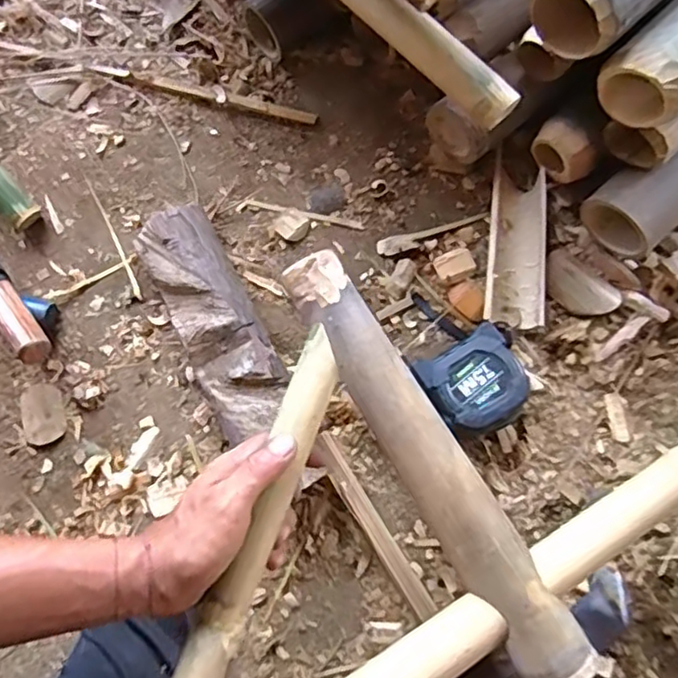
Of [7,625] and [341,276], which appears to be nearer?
[7,625]

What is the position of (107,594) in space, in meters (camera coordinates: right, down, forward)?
(-0.132, 0.142, 0.366)

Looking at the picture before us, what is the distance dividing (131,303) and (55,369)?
0.095 meters

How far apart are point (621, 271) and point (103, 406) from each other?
506 millimetres

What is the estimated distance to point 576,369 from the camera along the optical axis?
1.966 ft

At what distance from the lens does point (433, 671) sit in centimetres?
46.1

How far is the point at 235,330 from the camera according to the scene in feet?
1.775

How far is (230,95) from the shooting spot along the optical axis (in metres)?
0.631

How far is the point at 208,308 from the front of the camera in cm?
54.4

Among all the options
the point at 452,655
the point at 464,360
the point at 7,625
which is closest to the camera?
the point at 7,625

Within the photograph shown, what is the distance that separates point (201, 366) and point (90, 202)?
223 millimetres

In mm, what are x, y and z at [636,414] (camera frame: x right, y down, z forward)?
(269, 65, 600)

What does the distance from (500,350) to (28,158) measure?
1.671 ft

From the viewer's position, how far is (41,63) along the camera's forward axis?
63.1cm

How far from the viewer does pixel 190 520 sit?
38.7 cm

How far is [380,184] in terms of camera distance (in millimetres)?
621

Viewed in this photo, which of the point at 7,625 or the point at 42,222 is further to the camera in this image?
the point at 42,222

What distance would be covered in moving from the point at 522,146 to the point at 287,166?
0.786 ft

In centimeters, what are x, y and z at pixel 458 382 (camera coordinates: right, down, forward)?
(10.1, 3.5, 55.4)

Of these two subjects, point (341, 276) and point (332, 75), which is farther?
point (332, 75)

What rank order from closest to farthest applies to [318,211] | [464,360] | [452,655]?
[452,655] → [464,360] → [318,211]

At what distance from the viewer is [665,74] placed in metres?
0.458

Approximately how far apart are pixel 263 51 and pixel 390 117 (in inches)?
6.07
